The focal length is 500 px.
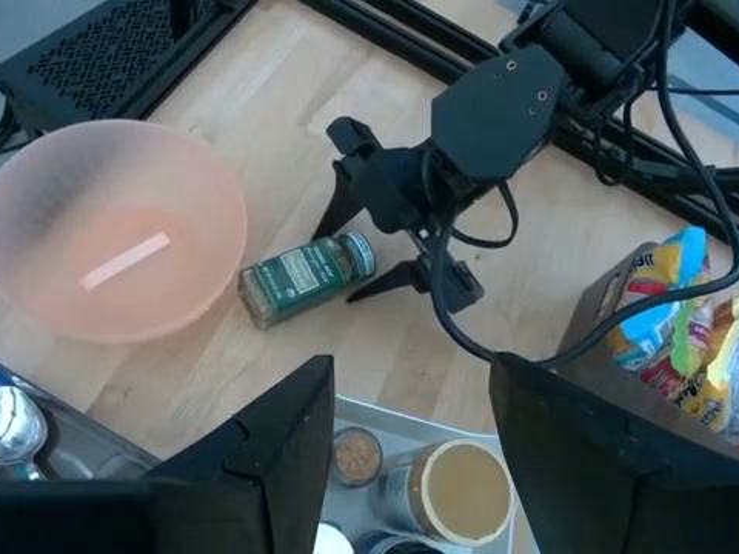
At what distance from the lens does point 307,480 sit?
0.078 metres

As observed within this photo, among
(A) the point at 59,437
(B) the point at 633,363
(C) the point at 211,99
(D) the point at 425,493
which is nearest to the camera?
(D) the point at 425,493

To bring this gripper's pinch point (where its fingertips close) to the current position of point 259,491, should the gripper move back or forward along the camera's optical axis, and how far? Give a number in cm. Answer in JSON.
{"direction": "back", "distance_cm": 5.3}

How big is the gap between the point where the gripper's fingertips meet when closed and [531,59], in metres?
0.228

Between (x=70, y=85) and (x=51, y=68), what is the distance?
0.134 feet

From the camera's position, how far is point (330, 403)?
9.4cm

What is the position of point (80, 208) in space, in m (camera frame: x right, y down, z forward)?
(-0.227, -0.054, 0.387)

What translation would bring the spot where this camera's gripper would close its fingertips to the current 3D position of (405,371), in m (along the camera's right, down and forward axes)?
(0.022, 0.060, 0.314)

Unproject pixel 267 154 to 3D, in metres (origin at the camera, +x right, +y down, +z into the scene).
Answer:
(-0.097, -0.116, 0.472)

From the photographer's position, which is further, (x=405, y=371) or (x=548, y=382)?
(x=405, y=371)

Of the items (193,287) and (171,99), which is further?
(171,99)

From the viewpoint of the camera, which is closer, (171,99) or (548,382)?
(548,382)

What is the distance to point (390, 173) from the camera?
1.085 feet

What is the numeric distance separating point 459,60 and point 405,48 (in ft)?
0.233

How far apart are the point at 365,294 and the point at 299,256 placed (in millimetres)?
66

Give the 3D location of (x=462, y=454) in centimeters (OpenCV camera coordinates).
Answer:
(5.5, 10.5, 29.3)

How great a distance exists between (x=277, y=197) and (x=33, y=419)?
255 millimetres

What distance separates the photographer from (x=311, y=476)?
8.1cm

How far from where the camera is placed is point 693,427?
398 mm

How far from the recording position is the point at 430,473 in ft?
0.929

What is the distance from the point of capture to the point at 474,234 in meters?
0.497

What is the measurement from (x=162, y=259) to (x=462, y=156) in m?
0.257

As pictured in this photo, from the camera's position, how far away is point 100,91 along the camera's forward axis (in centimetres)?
75.7

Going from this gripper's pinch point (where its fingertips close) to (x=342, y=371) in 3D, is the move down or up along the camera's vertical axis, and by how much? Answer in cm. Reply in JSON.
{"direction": "down", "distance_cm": 5.8}

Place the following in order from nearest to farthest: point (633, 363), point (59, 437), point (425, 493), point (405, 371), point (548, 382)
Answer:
1. point (548, 382)
2. point (425, 493)
3. point (59, 437)
4. point (633, 363)
5. point (405, 371)

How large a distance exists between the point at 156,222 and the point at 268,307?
129mm

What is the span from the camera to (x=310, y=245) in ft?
1.309
